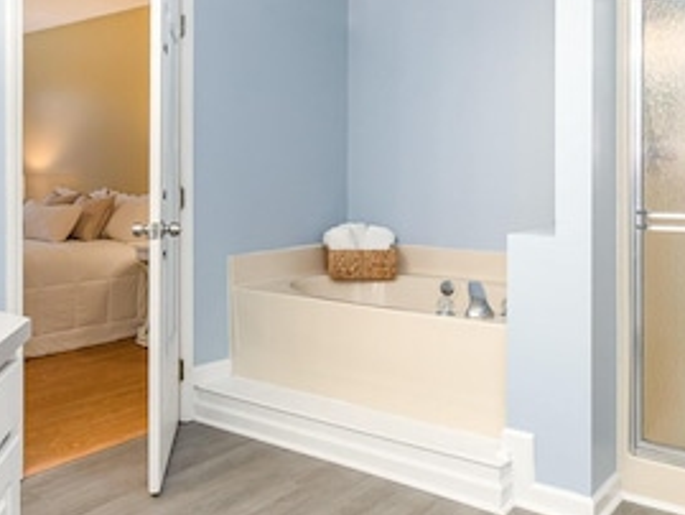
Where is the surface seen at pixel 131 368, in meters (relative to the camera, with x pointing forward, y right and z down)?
(4.03, -1.21, 0.60)

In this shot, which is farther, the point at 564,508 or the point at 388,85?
the point at 388,85

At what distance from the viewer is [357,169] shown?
13.4 feet

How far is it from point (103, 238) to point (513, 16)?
359 cm

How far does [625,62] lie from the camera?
243 cm

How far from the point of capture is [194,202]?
320 cm

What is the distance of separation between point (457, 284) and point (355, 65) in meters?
1.42

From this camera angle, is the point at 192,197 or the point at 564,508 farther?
the point at 192,197

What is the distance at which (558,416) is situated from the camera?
7.89ft

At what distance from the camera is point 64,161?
6.45 m

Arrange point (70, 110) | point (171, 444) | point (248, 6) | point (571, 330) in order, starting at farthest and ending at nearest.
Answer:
point (70, 110) > point (248, 6) > point (171, 444) > point (571, 330)

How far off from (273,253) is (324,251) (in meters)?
0.40

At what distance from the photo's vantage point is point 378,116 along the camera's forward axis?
396 centimetres

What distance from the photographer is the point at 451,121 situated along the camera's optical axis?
3.71 meters

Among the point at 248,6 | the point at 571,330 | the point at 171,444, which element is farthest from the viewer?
the point at 248,6

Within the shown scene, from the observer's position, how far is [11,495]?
144cm

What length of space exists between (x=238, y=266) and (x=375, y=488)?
130cm

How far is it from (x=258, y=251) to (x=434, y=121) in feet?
3.94

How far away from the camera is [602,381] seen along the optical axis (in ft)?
7.94

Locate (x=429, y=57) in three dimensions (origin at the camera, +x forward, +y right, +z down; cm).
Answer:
(375, 48, -113)

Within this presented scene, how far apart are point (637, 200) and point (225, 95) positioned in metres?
1.89

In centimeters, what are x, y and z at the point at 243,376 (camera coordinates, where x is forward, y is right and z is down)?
(345, -48, 55)

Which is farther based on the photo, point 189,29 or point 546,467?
point 189,29
